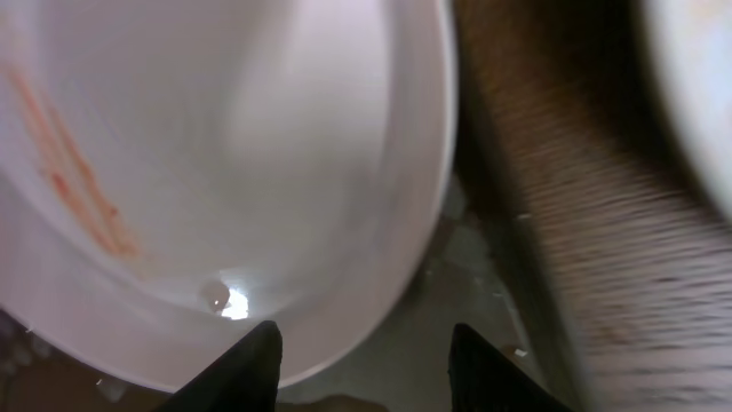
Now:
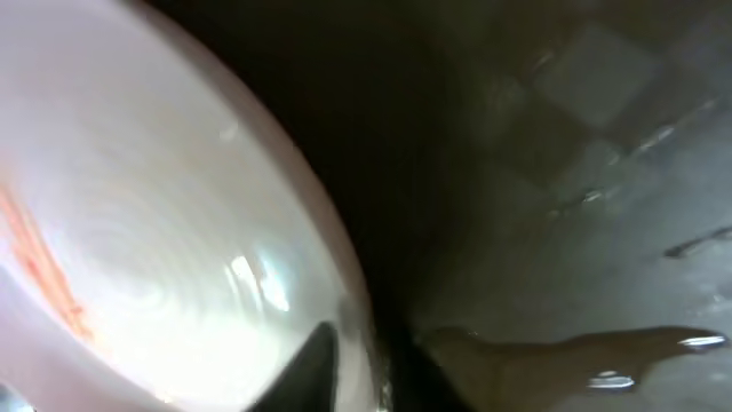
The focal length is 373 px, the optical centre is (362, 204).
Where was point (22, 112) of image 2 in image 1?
out of view
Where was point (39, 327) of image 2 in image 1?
out of view
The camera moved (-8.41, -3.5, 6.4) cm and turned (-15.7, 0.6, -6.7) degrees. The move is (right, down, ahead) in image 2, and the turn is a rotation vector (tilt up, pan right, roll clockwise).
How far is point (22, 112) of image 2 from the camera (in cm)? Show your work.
Same point in image 1: out of view, so can't triangulate
Estimated depth ~ 10.7 cm
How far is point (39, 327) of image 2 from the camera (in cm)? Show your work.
Same point in image 1: out of view, so can't triangulate
Estimated depth ~ 16.2 cm
